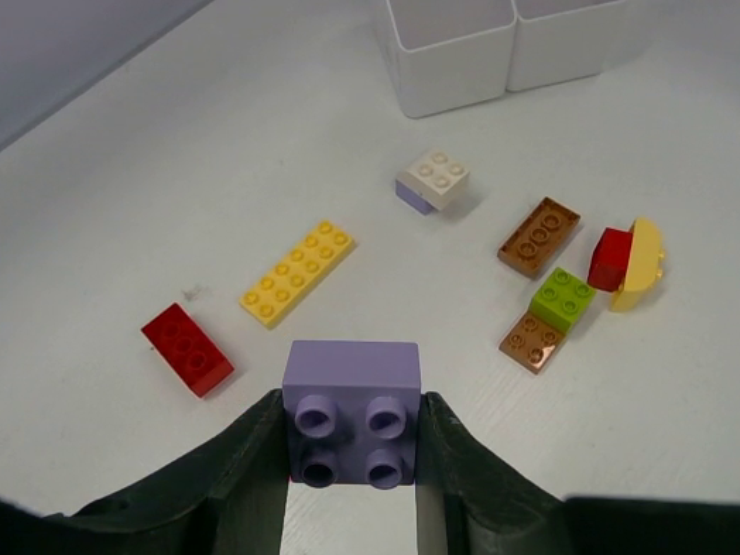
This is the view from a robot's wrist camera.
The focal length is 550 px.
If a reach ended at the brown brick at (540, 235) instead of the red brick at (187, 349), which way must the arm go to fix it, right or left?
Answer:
Left.
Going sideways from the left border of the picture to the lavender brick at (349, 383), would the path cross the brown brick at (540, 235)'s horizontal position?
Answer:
No.
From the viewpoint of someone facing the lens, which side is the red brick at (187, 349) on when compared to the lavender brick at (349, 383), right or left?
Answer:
Right.
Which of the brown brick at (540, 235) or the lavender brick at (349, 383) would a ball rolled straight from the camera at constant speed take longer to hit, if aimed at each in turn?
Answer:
The brown brick.
